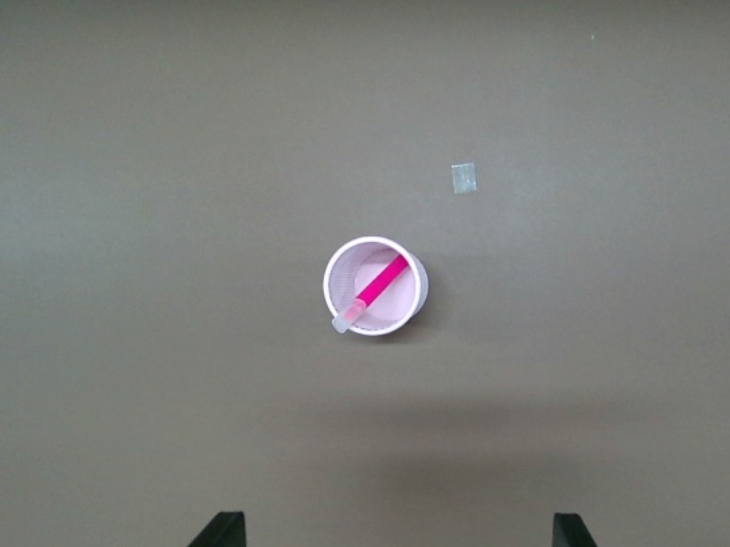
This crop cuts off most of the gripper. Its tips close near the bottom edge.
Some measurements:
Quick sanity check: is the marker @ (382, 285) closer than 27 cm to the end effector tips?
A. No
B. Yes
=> A
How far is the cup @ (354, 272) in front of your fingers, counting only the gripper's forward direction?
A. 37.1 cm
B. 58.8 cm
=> A
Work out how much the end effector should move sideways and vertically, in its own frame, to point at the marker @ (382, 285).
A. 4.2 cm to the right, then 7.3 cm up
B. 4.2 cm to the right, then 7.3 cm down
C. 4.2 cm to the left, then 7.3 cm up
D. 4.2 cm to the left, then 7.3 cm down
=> C
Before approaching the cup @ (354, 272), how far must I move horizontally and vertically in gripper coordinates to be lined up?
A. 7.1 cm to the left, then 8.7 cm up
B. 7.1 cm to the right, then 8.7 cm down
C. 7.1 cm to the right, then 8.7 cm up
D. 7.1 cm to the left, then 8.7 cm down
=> A
